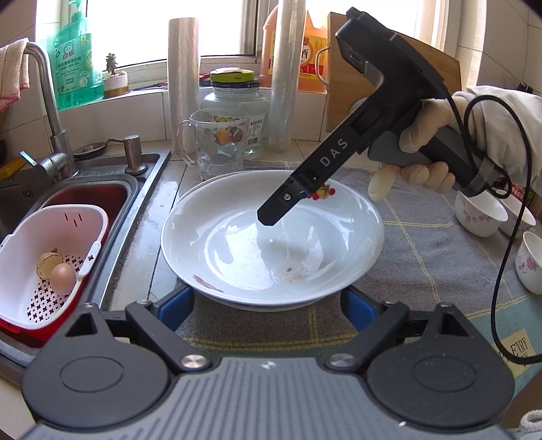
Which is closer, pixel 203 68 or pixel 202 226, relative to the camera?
pixel 202 226

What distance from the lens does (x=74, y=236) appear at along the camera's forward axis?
1.006 feet

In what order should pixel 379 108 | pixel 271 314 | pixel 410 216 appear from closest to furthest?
pixel 379 108, pixel 271 314, pixel 410 216

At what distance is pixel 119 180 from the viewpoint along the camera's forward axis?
355 millimetres

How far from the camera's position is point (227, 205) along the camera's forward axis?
226 millimetres

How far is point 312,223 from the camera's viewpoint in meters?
0.212

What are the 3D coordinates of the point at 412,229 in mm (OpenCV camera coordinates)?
(194, 4, 302)

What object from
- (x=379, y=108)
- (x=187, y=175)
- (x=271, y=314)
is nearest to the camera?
(x=379, y=108)

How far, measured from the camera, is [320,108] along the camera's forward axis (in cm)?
46.5

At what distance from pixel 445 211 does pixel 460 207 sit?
0.037 m

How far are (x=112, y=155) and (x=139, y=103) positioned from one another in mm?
118

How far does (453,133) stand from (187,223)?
232mm

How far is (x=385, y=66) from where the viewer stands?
0.131 metres

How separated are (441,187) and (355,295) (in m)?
0.138

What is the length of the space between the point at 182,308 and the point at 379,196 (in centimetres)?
16.9

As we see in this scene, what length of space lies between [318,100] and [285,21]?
183 mm

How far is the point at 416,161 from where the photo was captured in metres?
0.177

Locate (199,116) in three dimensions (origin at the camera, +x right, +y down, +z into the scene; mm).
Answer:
(-96, -153, 318)

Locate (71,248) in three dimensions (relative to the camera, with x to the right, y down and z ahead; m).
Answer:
(-0.312, 0.035, 0.309)

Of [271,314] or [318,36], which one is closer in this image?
[271,314]

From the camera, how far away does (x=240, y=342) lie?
175 millimetres

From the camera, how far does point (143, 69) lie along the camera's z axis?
464 millimetres

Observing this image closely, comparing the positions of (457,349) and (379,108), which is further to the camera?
(379,108)
